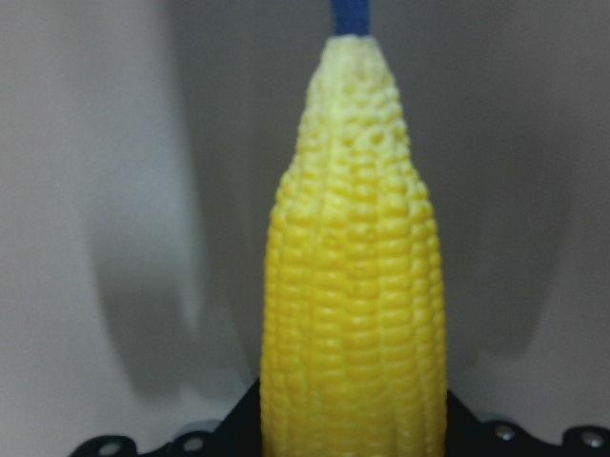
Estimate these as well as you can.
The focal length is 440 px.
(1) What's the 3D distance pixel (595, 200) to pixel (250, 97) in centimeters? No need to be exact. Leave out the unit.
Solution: 12
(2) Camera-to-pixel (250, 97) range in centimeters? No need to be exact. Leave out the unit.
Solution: 13
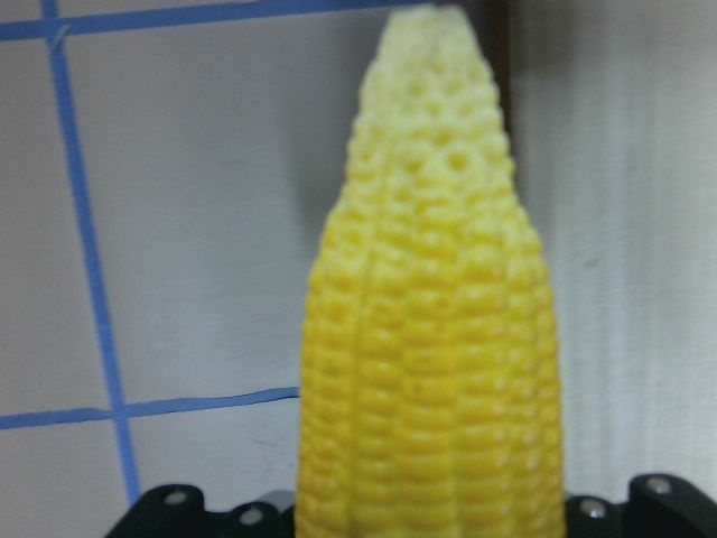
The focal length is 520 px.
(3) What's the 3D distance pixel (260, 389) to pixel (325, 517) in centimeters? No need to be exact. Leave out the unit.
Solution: 25
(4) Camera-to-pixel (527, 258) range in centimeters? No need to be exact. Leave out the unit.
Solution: 11
